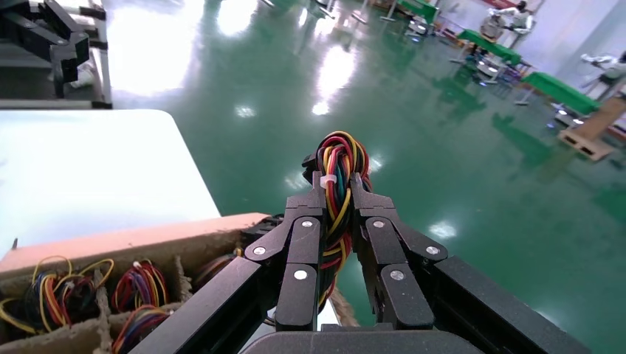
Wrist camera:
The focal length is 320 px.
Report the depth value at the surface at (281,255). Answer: 104 millimetres or so.
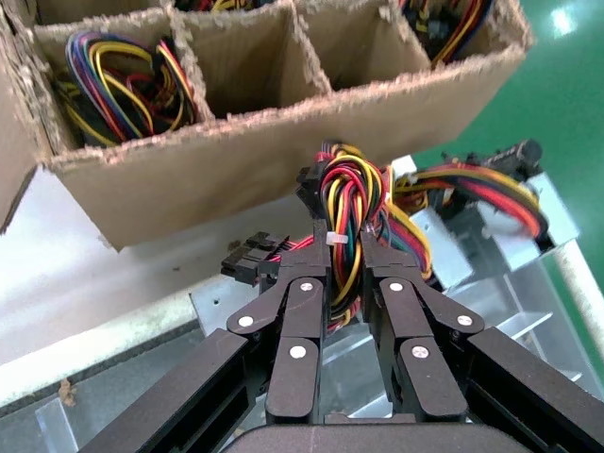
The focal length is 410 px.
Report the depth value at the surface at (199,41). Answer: 320 millimetres or so.
